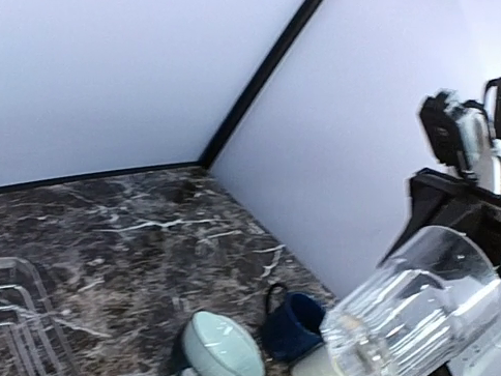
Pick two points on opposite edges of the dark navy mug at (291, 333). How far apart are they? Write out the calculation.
Physical span ≈ 10.9 cm
Endpoints: (288, 360), (297, 292)
Span in pixels = √((297 − 288)² + (360 − 292)²) = 69 px
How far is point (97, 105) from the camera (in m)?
0.550
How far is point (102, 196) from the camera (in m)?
0.604
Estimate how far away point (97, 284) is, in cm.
45.9
